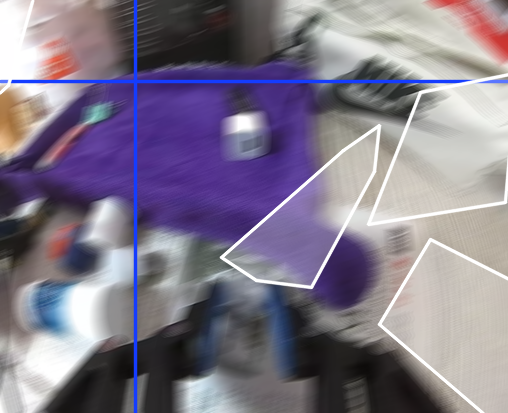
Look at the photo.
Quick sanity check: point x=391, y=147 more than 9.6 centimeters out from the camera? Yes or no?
Yes.
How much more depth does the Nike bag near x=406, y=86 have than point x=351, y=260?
The Nike bag near x=406, y=86 sits 5.1 centimeters further back.
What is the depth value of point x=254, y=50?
The camera is 35.1 centimeters from point x=254, y=50.
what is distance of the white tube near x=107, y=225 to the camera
Looks like 11.8 centimeters.
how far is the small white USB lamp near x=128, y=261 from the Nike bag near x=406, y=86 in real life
My estimate is 26.3 centimeters.
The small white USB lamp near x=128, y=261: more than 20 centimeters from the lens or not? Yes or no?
No.
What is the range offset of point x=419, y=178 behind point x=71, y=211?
Roughly 3.8 centimeters farther from the camera.
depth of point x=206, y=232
Point x=206, y=232 sits about 13.0 centimeters away.
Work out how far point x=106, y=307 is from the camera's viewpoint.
The camera is 8.7 centimeters from point x=106, y=307.
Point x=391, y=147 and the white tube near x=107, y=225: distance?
Around 28.0 centimeters.
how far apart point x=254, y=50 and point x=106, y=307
About 44.2 centimeters apart.
